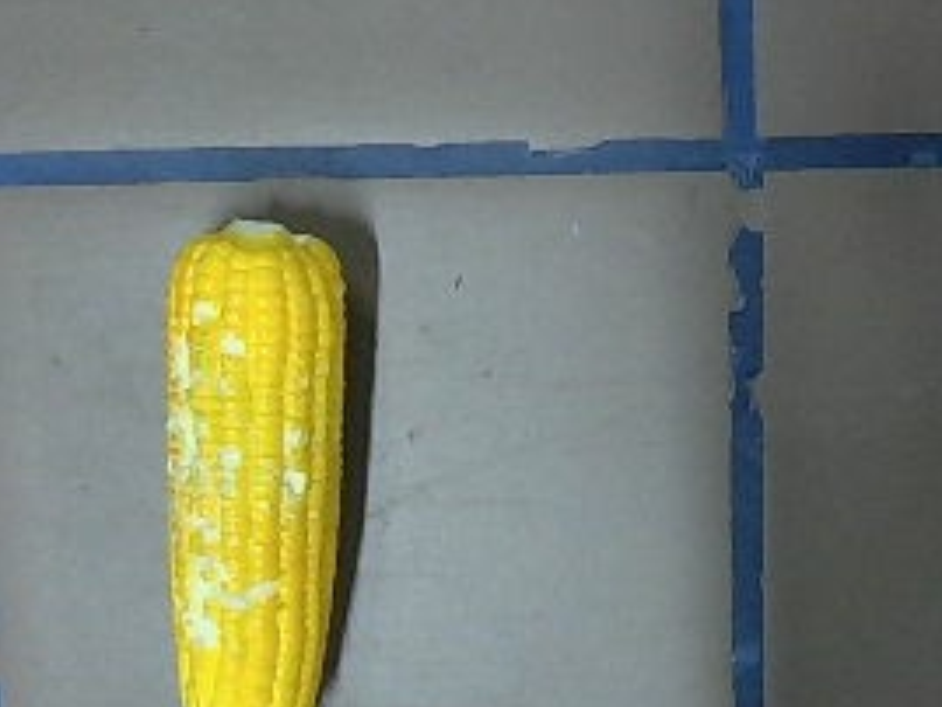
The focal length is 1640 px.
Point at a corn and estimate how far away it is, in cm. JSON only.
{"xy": [253, 302], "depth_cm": 44.1}
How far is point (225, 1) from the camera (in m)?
0.462
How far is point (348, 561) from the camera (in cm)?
49.7
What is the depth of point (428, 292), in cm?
48.0
